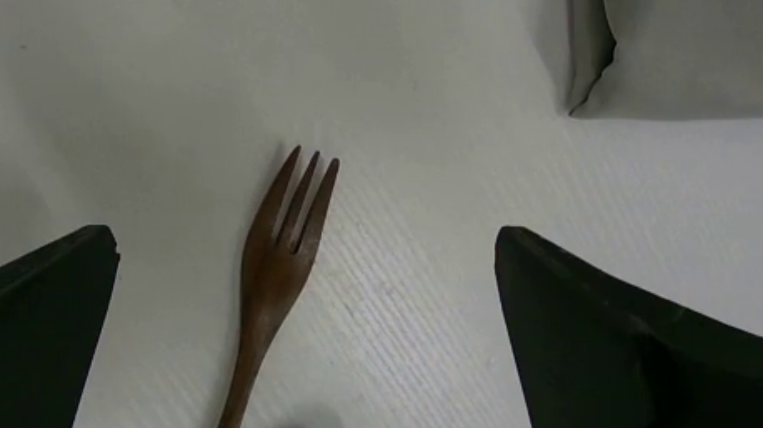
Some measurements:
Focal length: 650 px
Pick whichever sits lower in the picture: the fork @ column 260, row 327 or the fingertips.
The fork @ column 260, row 327

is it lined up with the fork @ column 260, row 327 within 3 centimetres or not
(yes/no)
No

